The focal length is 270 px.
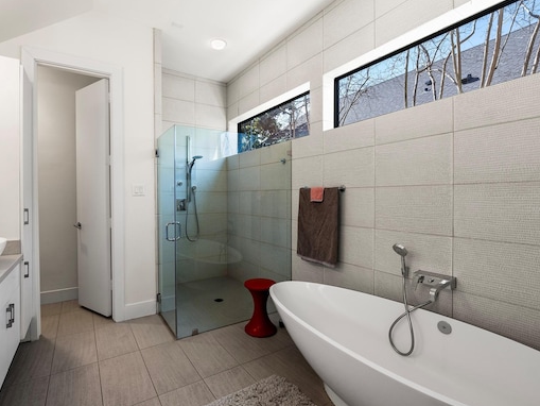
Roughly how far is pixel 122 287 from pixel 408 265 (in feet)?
7.94

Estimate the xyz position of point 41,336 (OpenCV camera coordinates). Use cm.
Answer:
(-196, 114, 214)

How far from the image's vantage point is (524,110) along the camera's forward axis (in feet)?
4.71

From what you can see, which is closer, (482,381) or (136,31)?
(482,381)

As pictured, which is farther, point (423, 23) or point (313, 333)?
point (423, 23)

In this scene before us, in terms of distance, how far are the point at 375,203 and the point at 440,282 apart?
0.61m

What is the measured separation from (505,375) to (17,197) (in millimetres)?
2988

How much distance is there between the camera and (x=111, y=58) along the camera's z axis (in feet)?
7.90

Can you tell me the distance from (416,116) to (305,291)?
1377 mm

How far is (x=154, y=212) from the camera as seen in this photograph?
2641 mm

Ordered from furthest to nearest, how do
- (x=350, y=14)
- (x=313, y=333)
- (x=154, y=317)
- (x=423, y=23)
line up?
(x=154, y=317) > (x=350, y=14) > (x=423, y=23) > (x=313, y=333)

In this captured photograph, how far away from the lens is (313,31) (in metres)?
2.47

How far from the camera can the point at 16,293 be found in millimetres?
1638

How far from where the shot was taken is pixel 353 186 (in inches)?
84.0

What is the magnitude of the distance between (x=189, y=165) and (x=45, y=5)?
159 cm

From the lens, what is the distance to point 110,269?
8.19 feet

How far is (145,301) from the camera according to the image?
2.61 metres

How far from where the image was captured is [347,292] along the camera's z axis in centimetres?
193

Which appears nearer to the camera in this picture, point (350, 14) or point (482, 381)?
point (482, 381)

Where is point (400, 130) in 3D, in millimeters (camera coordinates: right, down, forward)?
(838, -476, 1873)

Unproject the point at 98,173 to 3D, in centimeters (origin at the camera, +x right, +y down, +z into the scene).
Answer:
(-172, -29, 254)

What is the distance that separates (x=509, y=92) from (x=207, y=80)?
10.6 ft

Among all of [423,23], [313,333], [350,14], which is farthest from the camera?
[350,14]
